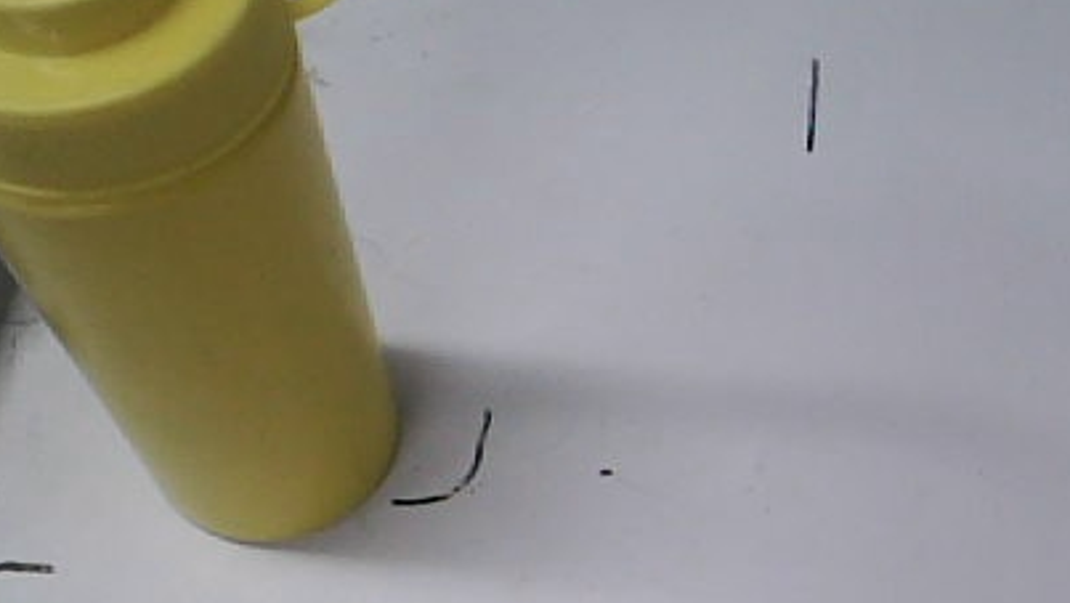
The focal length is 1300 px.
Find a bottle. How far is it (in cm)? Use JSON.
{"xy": [75, 9], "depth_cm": 19.4}
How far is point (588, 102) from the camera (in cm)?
41.1
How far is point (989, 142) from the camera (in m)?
0.41
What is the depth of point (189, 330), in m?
0.25
